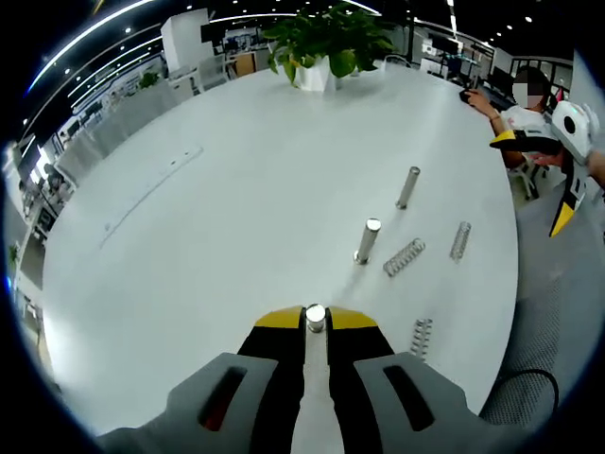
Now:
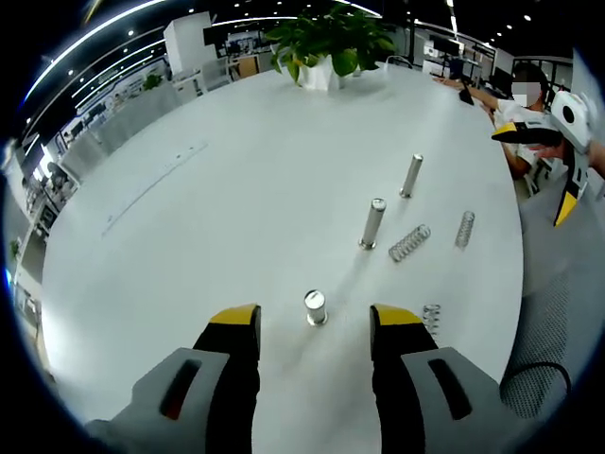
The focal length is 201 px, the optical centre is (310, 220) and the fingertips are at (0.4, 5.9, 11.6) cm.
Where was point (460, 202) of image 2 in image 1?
[456, 212]
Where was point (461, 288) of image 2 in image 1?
[454, 302]
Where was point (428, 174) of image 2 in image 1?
[425, 182]
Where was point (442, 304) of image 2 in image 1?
[434, 317]
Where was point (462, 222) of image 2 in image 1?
[458, 233]
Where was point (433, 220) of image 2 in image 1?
[428, 232]
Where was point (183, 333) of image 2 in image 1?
[186, 339]
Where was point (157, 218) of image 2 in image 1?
[156, 225]
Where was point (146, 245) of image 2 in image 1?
[146, 251]
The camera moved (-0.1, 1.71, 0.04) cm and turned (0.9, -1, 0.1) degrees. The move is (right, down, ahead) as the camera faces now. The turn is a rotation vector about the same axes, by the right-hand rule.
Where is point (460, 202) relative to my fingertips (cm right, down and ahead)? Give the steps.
Match in image 1: (456, 212)
Lens distortion: too large to triangulate
Depth by eye ≈ 21.8 cm
Right of the camera ≈ 20.5 cm
Down from the camera ≈ -2.4 cm
Offset = (right, down, depth) - fingertips = (20.5, -2.4, 21.8) - (0.4, 5.9, 11.6) = (20.1, -8.3, 10.2) cm
Between the fingers? no
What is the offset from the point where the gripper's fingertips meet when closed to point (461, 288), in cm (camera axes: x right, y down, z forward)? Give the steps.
Match in image 1: (454, 302)
Lens distortion: too large to triangulate
Depth by eye ≈ 14.9 cm
Right of the camera ≈ 15.0 cm
Down from the camera ≈ 6.8 cm
Offset = (right, down, depth) - fingertips = (15.0, 6.8, 14.9) - (0.4, 5.9, 11.6) = (14.6, 0.9, 3.3) cm
Between the fingers? no
